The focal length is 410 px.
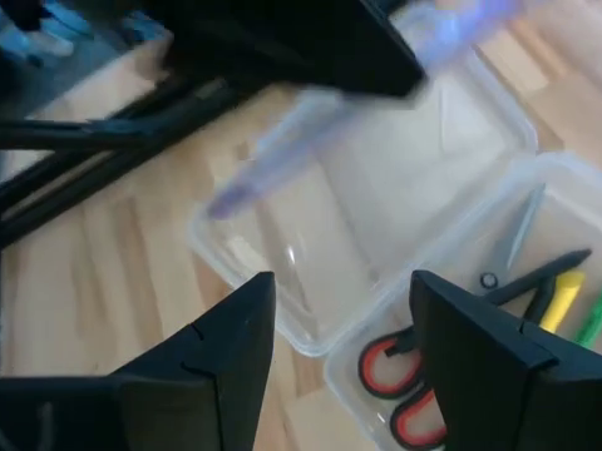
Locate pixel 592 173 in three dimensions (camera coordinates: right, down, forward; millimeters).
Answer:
(201, -36, 274)

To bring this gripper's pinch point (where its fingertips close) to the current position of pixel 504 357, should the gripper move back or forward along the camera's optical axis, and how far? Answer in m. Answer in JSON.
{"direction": "back", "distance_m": 0.044}

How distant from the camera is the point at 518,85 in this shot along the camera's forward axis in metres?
0.318

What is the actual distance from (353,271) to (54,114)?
47.0cm

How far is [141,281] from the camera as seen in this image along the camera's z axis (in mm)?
387

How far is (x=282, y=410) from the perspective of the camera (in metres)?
0.294

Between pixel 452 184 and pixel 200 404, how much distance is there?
0.292 m

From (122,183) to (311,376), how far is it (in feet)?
0.969

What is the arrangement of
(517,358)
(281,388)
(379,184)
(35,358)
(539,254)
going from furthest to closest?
(35,358) → (379,184) → (281,388) → (539,254) → (517,358)

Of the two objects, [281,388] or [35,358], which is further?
[35,358]

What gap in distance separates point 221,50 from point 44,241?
444mm

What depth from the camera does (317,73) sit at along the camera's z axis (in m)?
0.116

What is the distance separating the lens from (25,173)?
0.483 metres

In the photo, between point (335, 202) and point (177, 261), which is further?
point (177, 261)

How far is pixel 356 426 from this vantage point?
27.1 cm

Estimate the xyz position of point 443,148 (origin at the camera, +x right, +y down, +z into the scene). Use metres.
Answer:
(0.114, -0.062, 0.322)

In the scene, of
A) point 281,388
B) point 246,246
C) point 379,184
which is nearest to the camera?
point 281,388

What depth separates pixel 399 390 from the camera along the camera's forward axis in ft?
0.861

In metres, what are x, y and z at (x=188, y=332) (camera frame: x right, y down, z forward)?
(-0.019, 0.018, 0.070)

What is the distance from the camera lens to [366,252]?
12.38 inches

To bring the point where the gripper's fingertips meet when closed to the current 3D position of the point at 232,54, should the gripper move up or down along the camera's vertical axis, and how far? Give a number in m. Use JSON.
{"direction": "up", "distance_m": 0.064}

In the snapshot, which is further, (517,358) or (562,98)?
(562,98)

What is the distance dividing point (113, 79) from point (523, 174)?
0.490 m

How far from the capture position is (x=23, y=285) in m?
0.445

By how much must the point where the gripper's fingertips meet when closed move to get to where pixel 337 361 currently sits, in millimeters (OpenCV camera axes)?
(13, 79, 183)

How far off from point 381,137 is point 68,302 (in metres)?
0.343

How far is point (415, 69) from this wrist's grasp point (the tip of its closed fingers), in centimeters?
6.9
